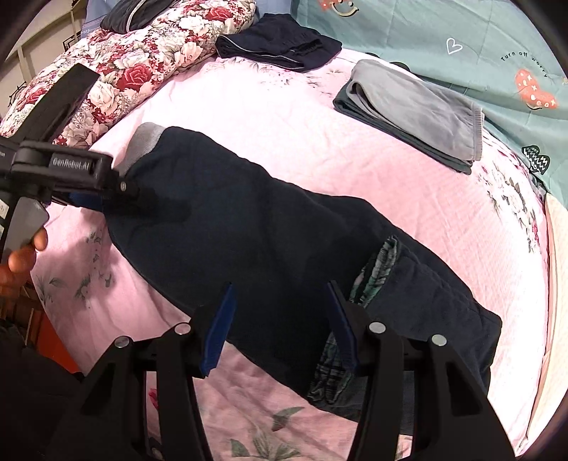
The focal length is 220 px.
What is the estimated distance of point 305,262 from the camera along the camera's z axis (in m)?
0.17

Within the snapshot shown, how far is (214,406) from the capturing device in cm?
11.9

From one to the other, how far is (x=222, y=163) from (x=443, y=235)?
26.7cm

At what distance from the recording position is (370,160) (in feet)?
0.86

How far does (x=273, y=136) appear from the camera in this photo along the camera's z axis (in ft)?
0.88

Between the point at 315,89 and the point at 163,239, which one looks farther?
the point at 315,89

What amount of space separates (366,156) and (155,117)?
1.108 ft

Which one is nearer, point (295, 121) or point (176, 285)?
point (176, 285)

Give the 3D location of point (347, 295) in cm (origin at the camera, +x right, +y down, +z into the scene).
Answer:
(5.2, 5.1, 16.1)

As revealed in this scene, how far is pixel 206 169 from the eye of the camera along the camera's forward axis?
18.9cm

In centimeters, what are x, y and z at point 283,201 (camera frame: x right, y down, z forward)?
(0.2, -2.6, 19.2)

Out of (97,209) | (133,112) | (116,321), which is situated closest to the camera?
(116,321)

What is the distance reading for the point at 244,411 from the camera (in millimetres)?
120

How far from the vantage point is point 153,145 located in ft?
0.59

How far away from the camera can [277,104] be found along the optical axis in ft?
1.00

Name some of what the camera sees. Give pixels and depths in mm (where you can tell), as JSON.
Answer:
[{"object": "floral quilt", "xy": [142, 64]}, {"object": "teal blanket", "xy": [461, 35]}, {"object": "folded dark garment", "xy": [280, 46], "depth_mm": 354}, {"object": "grey cuff", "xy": [145, 142], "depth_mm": 181}, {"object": "pink bed sheet", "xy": [319, 117], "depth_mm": 295}]

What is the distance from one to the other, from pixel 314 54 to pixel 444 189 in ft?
1.32

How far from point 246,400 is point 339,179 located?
0.781 feet
